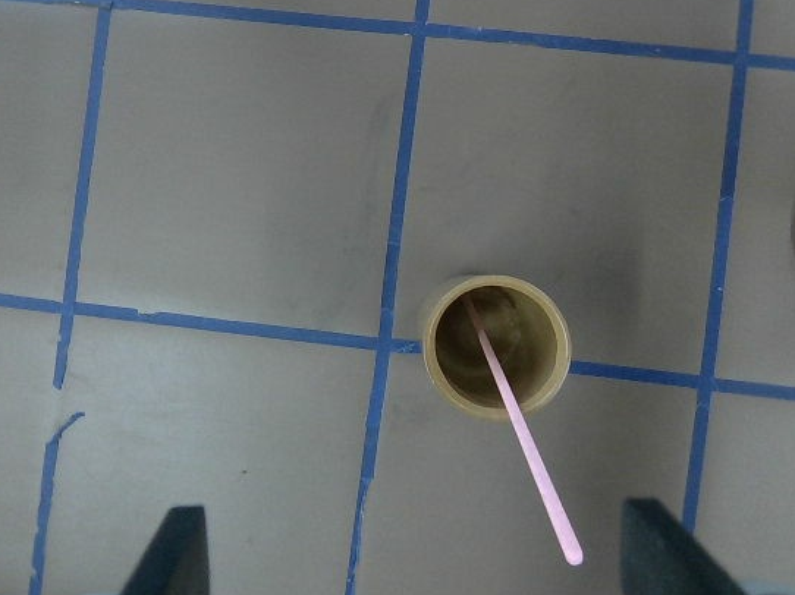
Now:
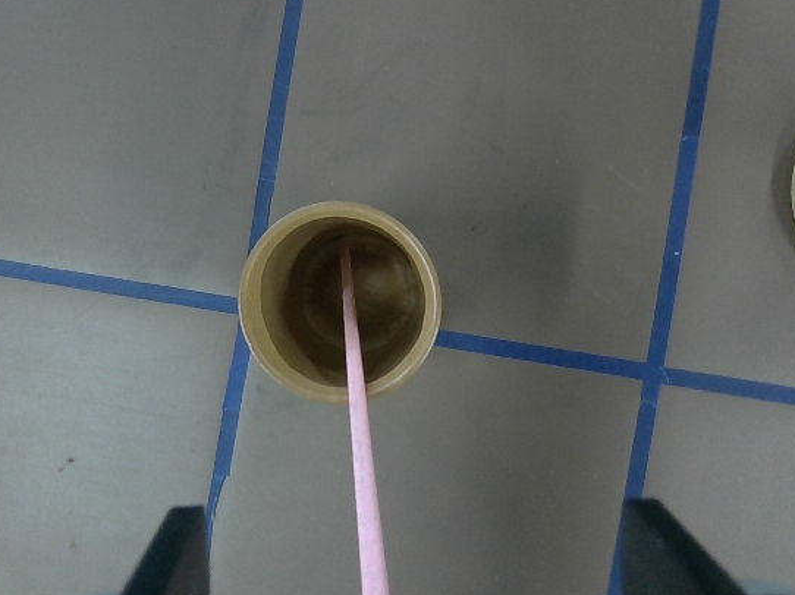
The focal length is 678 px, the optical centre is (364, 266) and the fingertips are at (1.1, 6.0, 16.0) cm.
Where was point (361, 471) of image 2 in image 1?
[538, 467]
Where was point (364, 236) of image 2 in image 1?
[480, 288]
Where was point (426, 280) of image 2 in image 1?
[556, 324]
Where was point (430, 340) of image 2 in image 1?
[564, 371]
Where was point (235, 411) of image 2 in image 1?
[376, 426]
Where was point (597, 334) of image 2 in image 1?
[661, 354]
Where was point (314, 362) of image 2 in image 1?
[461, 388]
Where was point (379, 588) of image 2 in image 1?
[573, 541]
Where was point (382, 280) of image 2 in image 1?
[494, 320]
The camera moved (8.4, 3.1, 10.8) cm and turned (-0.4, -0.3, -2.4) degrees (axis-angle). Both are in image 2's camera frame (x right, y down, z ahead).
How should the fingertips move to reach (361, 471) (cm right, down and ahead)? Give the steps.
Same point in image 1: (538, 467)
Lens distortion: small
Corrected for the turn = (538, 467) rotated by (0.4, 0.3, 2.4) degrees = (533, 469)
Disparity in x = 533 - 361 = 172 px
Pixels from centre = 533 - 364 = 169 px
Depth = (focal length * move right - pixels from centre * move ahead) / disparity = (678 * 8.4 - 169 * 10.8) / 172 = (5695.2 - 1825.2) / 172 = 3870 / 172 = 22.5 cm
Right of the camera = (x - centre x) * depth / focal length = (361 - 364) * 22.5 / 678 = -0.1 cm
Down from the camera = (y - centre y) * depth / focal length = (471 - 266) * 22.5 / 678 = 6.8 cm
Offset = (right, down, depth) - fingertips = (-0.1, 6.8, 22.5) - (1.1, 6.0, 16.0) = (-1.2, 0.8, 6.5) cm
Would closing now pinch that exact spot? no
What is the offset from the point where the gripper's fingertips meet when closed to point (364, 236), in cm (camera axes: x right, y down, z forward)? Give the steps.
Same point in image 1: (480, 288)
Lens distortion: small
Corrected for the turn = (480, 288) rotated by (0.4, 0.3, 2.4) degrees = (483, 288)
Disparity in x = 483 - 364 = 119 px
Pixels from centre = 483 - 364 = 119 px
Depth = (focal length * move right - pixels from centre * move ahead) / disparity = (678 * 8.4 - 119 * 10.8) / 119 = (5695.2 - 1285.2) / 119 = 4410 / 119 = 37.1 cm
Right of the camera = (x - centre x) * depth / focal length = (364 - 364) * 37.1 / 678 = 0.0 cm
Down from the camera = (y - centre y) * depth / focal length = (236 - 266) * 37.1 / 678 = -1.6 cm
Offset = (right, down, depth) - fingertips = (0.0, -1.6, 37.1) - (1.1, 6.0, 16.0) = (-1.1, -7.6, 21.1) cm
Would closing now pinch that exact spot? no
